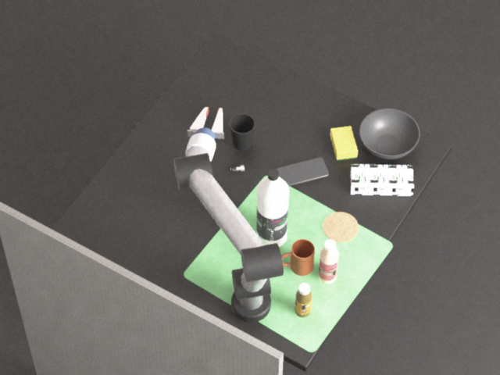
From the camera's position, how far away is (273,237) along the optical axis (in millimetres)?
3936

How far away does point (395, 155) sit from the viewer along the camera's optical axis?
13.701 ft

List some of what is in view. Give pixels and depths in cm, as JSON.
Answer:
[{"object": "box", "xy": [381, 180], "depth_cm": 408.0}, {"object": "coaster", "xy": [340, 226], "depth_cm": 402.6}]

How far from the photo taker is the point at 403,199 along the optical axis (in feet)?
13.414

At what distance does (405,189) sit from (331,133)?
0.296 metres

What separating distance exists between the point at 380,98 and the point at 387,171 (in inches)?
41.73

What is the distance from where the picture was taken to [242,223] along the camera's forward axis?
138.75 inches

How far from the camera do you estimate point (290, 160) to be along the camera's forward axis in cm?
417.1

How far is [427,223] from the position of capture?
479.5cm

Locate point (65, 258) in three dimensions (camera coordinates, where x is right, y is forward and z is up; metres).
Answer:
(-0.491, 3.657, -0.188)

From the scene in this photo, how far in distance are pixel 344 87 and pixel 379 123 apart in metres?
0.940

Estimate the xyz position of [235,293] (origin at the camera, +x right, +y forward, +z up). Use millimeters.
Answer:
(-40, 3785, -291)

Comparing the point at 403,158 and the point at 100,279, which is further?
the point at 403,158

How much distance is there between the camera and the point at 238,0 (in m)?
5.402

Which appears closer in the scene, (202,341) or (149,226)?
(202,341)

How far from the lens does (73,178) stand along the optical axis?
4.900m

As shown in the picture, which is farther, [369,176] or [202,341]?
[369,176]

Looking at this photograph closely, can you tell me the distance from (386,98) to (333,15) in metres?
0.455
